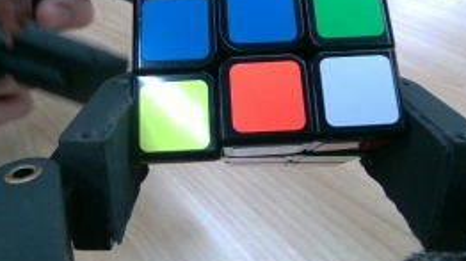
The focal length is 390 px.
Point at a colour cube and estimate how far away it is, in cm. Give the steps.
Position in the image: (265, 87)
Edges: (136, 48), (390, 30)
Span in pixels = sqrt((390 - 136)^2 + (48 - 30)^2) = 255 px
Real span: about 5.9 cm
Distance from the camera = focal length * real span / span in pixels = 390 * 5.9 / 255 = 9.0 cm
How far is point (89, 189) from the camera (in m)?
0.070
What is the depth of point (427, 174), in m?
0.077
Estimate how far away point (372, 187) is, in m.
0.237
